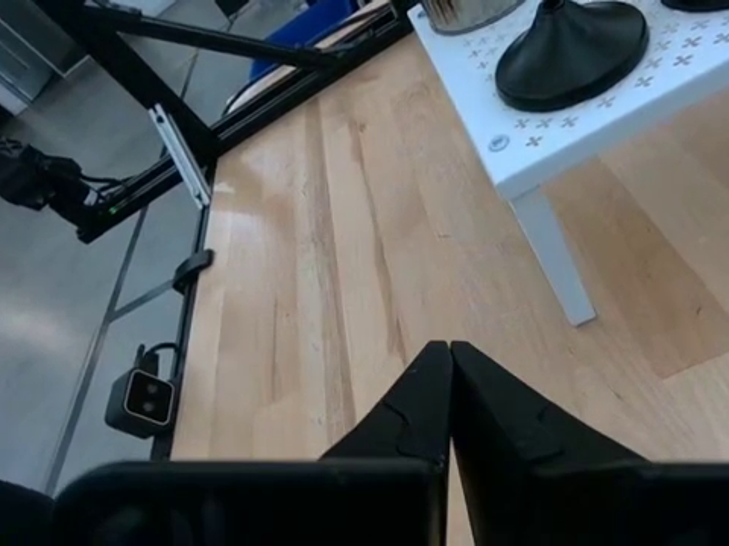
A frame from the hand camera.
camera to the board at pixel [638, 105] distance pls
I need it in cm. 18.7 cm
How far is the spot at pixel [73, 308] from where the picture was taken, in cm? 275.7 cm
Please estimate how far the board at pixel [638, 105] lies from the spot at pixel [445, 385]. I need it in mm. 166 mm
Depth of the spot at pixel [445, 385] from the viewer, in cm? 8.0 cm
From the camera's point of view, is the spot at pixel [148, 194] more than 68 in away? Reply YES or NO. NO
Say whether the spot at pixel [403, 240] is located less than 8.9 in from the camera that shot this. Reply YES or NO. NO
